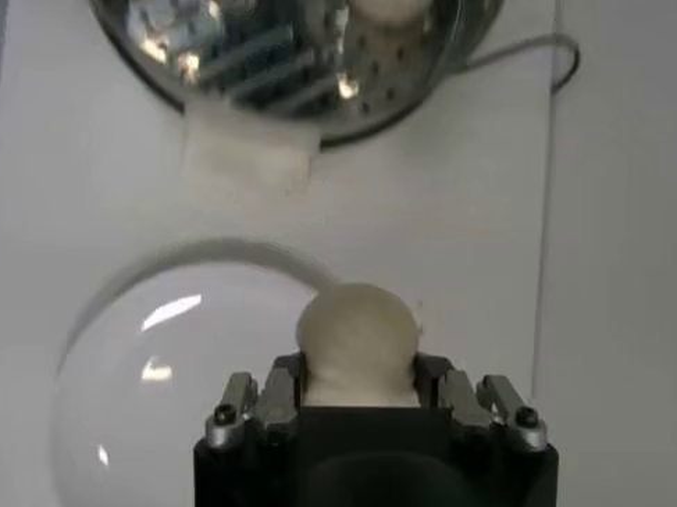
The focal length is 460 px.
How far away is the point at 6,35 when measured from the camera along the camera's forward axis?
441 mm

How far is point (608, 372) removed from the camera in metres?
0.543

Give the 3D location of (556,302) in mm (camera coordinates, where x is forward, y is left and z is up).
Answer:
(534, -254, -57)

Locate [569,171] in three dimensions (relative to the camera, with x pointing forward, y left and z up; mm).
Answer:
(544, -273, 97)

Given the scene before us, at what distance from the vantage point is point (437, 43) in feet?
1.195

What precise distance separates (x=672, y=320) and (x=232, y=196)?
1.793ft

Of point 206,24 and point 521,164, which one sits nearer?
point 206,24

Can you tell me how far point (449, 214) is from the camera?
514 millimetres

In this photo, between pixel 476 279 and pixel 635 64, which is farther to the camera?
pixel 635 64

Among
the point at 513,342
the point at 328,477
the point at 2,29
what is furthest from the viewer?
the point at 2,29

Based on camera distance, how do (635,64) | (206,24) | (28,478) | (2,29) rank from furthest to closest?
(2,29), (635,64), (28,478), (206,24)

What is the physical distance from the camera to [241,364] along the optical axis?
46.4 centimetres

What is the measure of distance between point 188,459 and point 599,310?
19.23 inches

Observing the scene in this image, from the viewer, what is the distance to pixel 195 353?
1.491ft

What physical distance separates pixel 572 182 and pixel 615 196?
6.1 cm

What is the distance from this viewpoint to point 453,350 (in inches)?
20.06

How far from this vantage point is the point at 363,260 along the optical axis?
49.6 cm

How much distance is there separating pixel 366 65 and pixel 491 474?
1.009ft

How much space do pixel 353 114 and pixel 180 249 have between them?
226 mm

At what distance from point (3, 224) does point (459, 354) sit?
1.568 feet

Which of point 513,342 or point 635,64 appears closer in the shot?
point 513,342

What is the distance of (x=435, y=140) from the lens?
0.514 m

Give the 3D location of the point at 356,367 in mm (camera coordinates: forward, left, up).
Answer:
(221, -9, -55)
